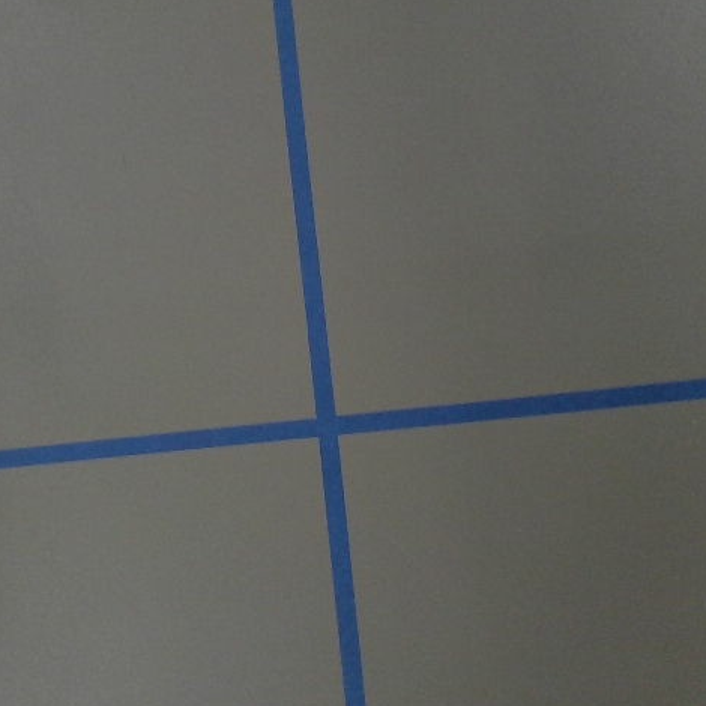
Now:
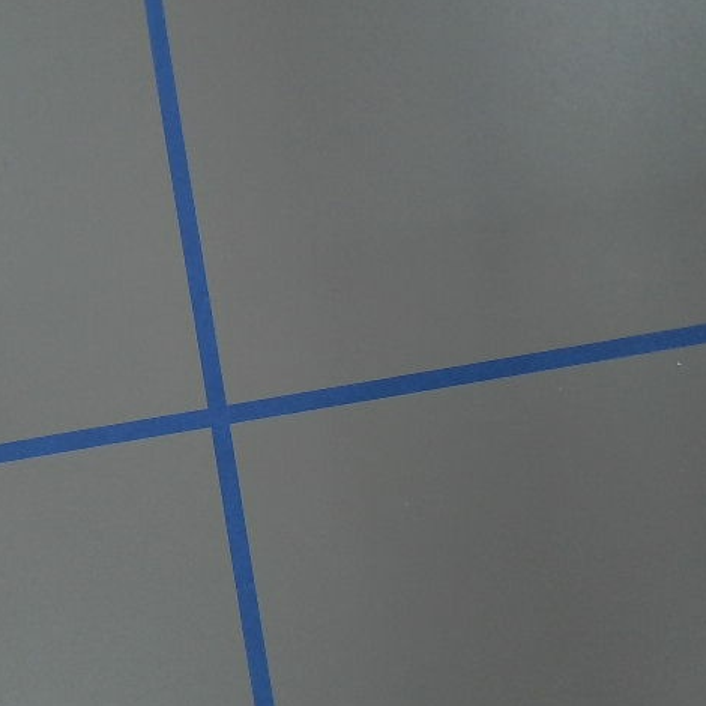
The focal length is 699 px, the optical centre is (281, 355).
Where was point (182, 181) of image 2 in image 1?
[301, 183]
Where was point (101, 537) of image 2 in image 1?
[202, 540]
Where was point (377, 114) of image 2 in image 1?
[511, 120]
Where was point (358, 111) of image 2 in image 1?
[490, 116]
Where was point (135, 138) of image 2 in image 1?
[256, 138]
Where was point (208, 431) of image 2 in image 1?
[315, 441]
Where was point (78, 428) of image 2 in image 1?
[185, 430]
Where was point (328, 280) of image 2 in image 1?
[448, 292]
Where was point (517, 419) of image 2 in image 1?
[645, 451]
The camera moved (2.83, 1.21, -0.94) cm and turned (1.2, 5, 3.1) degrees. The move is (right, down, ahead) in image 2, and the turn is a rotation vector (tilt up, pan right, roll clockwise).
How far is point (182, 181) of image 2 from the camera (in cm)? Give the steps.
Same point in image 1: (301, 183)
Lens distortion: small
With the camera's turn undone = (301, 183) rotated by (-1.2, -5, -3.1) degrees = (231, 199)
Parallax in x = 231 - 182 = 49 px
Pixels from centre = 231 - 281 = -50 px
Depth = (focal length · move right - pixels from centre · move ahead) / parallax = (699 · 2.83 - (-50) · (-0.94)) / 49 = (1978.17 - 47) / 49 = 1931.17 / 49 = 39.4 cm
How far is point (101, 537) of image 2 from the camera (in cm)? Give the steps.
Same point in image 1: (202, 540)
Lens distortion: small
With the camera's turn undone = (202, 540) rotated by (-1.2, -5, -3.1) degrees = (150, 564)
Parallax in x = 150 - 101 = 49 px
Pixels from centre = 150 - 281 = -131 px
Depth = (focal length · move right - pixels from centre · move ahead) / parallax = (699 · 2.83 - (-131) · (-0.94)) / 49 = (1978.17 - 123.14) / 49 = 1855.03 / 49 = 37.9 cm
